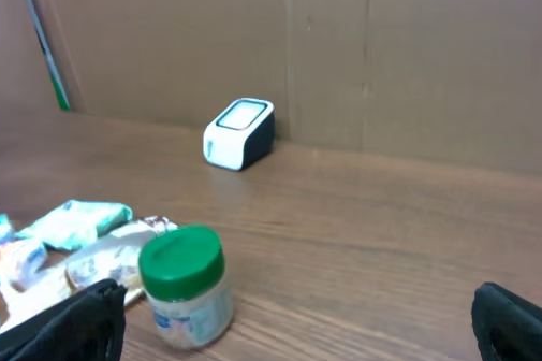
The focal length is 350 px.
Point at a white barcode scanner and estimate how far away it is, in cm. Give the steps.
Position in the image: (239, 133)
Edge pixels: (204, 134), (274, 134)
Apparent size = 274 - 204 = 70 px
Actual size: about 12.1 cm
Distance from the camera = focal length * actual size / apparent size = 350 * 12.1 / 70 = 60.5 cm
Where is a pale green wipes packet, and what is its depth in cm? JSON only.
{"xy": [82, 220], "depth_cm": 42.1}
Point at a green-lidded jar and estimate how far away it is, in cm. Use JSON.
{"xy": [182, 265], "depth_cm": 26.6}
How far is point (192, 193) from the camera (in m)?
0.522
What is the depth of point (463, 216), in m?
0.454
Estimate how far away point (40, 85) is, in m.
0.956
